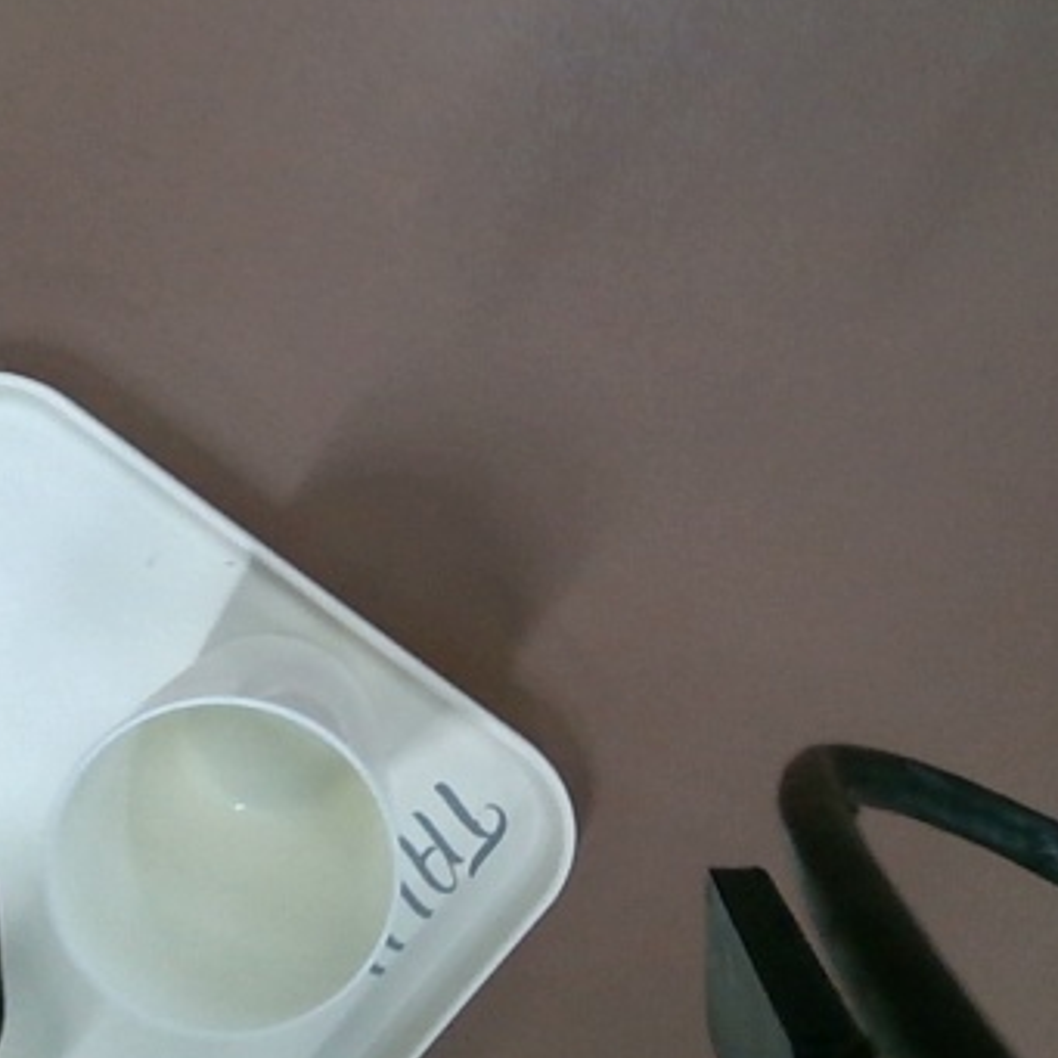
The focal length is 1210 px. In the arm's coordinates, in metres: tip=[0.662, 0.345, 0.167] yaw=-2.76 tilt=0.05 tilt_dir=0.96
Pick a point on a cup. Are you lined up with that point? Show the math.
Cup: at (218, 833)
Going straight down, the gripper lands at: (409, 579)
Error right in the picture ≈ -0.055 m
Error up in the picture ≈ -0.073 m
Picture right, in the arm's axes = (cos(yaw), sin(yaw)) = (cos(-2.76), sin(-2.76)) = (-0.928, -0.372)
Picture up, in the arm's axes = (-sin(yaw), cos(yaw)) = (0.372, -0.928)
Move = error right × picture right + error up × picture up = -0.055 × (-0.928, -0.372) + (-0.073) × (0.372, -0.928) = (0.024, 0.088) m
Goal = tip + move = (0.662, 0.345) + (0.024, 0.088) = (0.686, 0.433) m
Length of the move = √(0.024² + 0.088²) = 0.091 m
Lined up (within 0.02 m)? 0.091 ≥ 0.02, so no
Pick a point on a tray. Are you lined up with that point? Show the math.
Tray: at (4, 578)
Going straight down, the gripper lands at: (409, 579)
Error right in the picture ≈ -0.111 m
Error up in the picture ≈ 0.002 m
Picture right, in the arm's axes = (cos(yaw), sin(yaw)) = (cos(-2.76), sin(-2.76)) = (-0.928, -0.372)
Picture up, in the arm's axes = (-sin(yaw), cos(yaw)) = (0.372, -0.928)
Move = error right × picture right + error up × picture up = -0.111 × (-0.928, -0.372) + 0.002 × (0.372, -0.928) = (0.104, 0.039) m
Goal = tip + move = (0.662, 0.345) + (0.104, 0.039) = (0.766, 0.384) m
Length of the move = √(0.104² + 0.039²) = 0.111 m
Lined up (within 0.02 m)? 0.111 ≥ 0.02, so no
